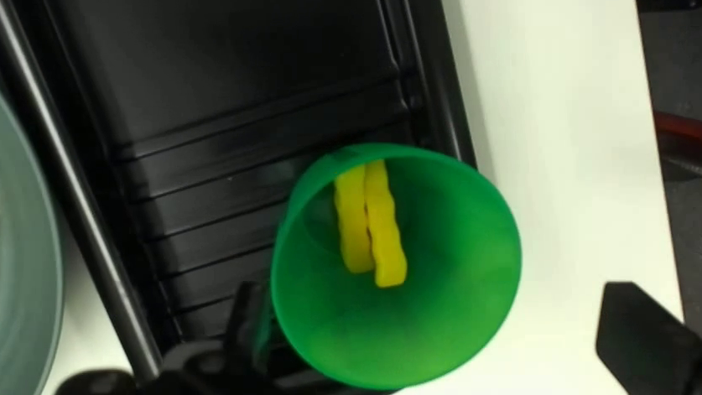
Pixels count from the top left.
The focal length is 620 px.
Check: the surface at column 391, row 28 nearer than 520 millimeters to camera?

Yes

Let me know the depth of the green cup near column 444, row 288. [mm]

226 millimeters

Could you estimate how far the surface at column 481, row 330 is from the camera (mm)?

201 millimeters

